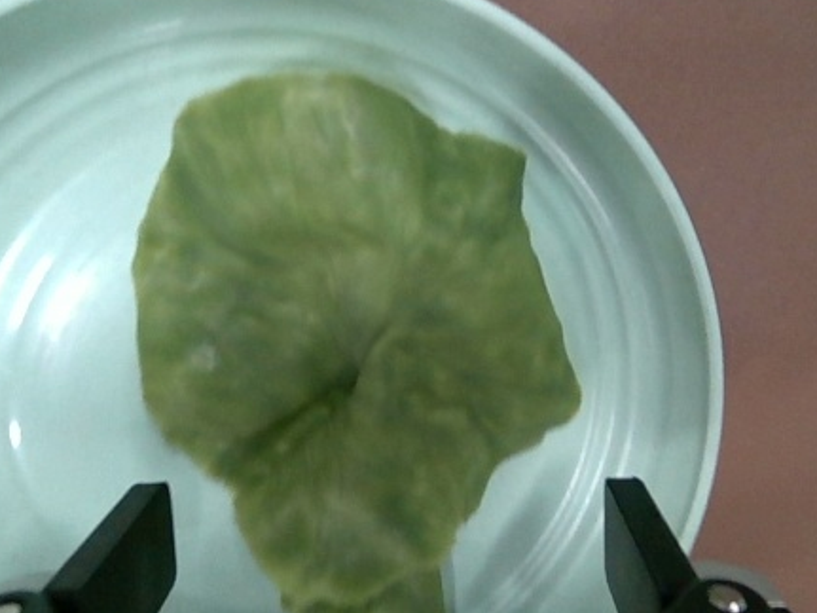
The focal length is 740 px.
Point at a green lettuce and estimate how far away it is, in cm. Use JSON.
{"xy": [351, 342], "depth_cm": 15.6}
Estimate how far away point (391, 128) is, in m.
0.146
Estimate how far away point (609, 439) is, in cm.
18.1
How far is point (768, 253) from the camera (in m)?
0.195
